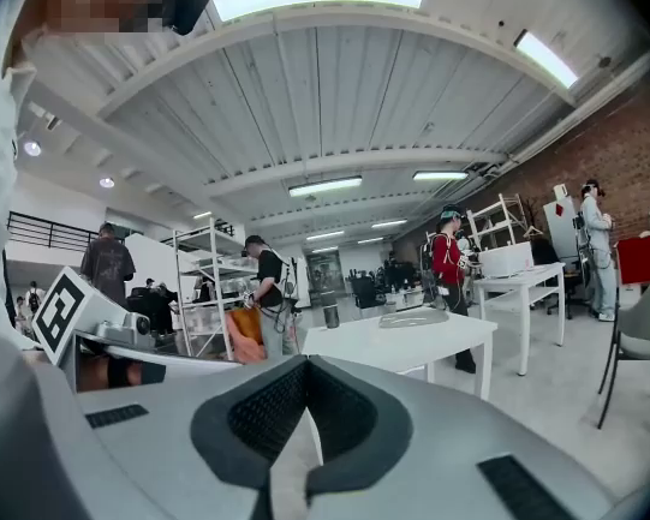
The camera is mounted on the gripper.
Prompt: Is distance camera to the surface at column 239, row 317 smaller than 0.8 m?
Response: No

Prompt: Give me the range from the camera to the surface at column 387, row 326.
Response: That's 0.91 m.

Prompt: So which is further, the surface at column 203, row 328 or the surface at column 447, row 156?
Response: the surface at column 447, row 156

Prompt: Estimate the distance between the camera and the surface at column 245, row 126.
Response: The camera is 1.75 m from the surface at column 245, row 126.

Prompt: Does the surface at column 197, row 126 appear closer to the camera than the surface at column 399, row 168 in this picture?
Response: Yes

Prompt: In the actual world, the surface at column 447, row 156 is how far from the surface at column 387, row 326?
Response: 3.36 m

